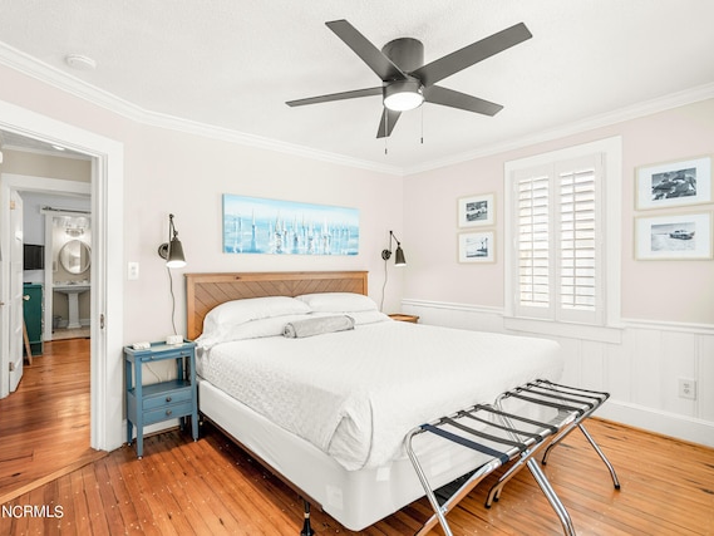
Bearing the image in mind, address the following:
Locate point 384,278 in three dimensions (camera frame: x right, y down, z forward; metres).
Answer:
(0.33, 0.12, 4.89)

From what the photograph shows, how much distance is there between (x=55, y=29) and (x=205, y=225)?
1.67 metres

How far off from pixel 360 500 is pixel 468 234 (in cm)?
314

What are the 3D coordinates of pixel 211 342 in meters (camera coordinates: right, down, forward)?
(-1.10, 0.56, 3.03)

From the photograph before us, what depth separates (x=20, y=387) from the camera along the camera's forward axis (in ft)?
13.7

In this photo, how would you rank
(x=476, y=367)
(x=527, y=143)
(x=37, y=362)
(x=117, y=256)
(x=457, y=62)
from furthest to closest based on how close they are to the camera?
(x=37, y=362) → (x=527, y=143) → (x=117, y=256) → (x=476, y=367) → (x=457, y=62)

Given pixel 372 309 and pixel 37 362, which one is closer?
pixel 372 309

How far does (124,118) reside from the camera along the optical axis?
9.69 ft

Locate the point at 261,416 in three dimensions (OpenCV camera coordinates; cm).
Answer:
(-56, 87, 236)

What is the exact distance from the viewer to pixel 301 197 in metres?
4.09

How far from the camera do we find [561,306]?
357cm

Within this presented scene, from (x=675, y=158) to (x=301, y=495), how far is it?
134 inches

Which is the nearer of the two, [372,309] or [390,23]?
[390,23]

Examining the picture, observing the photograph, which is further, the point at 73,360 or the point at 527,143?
the point at 73,360

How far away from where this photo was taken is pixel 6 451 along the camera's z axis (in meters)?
2.79

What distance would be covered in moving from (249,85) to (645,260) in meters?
3.19

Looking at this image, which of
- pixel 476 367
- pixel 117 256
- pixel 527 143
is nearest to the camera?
pixel 476 367

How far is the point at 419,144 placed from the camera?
159 inches

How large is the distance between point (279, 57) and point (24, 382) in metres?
4.51

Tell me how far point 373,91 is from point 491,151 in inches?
91.7

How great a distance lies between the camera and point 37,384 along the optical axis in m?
4.28

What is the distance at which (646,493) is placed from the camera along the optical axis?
2.29m

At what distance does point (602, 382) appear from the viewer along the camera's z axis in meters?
3.39
